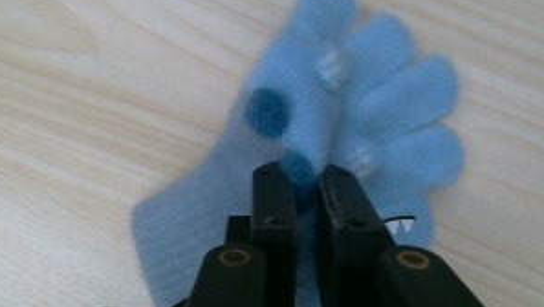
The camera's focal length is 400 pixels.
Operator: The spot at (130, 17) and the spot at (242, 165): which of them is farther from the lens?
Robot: the spot at (130, 17)
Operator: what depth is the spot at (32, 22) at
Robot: 145 mm
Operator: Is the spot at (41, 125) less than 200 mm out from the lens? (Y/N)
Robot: Y
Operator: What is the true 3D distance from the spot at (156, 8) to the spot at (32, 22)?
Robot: 47 mm
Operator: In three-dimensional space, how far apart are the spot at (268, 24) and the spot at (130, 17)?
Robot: 50 mm
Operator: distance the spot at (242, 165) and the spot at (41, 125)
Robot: 90 mm
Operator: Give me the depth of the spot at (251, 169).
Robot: 92 mm
